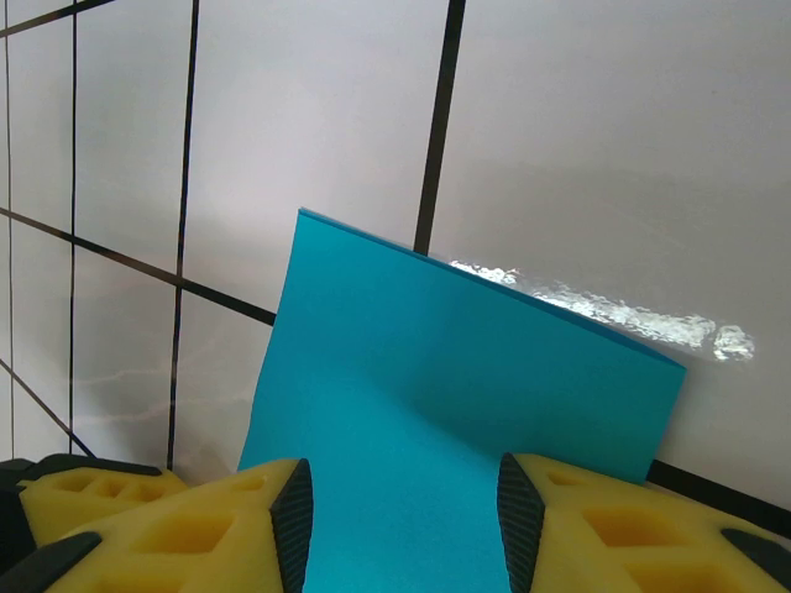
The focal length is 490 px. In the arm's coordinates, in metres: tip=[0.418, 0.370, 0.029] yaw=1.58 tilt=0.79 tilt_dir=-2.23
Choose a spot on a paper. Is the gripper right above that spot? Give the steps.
Paper: at (456, 397)
Spot straight below the gripper: (441, 464)
Gap right in the image ≈ 0.004 m
Gap up in the image ≈ 0.015 m
Image right, in the arm's axes = (cos(yaw), sin(yaw)) = (cos(1.58), sin(1.58)) = (-0.009, 1.000)
Image up, in the arm's axes = (-sin(yaw), cos(yaw)) = (-1.000, -0.009)
Move = gap right × image right + gap up × image up = 0.004 × (-0.009, 1.000) + 0.015 × (-1.000, -0.009) = (-0.015, 0.004) m
Target = tip + move = (0.418, 0.370) + (-0.015, 0.004) = (0.403, 0.374) m
Distance to move = √((-0.015)² + 0.004²) = 0.016 m
Lined up (within 0.02 m)? 0.016 < 0.02, so yes
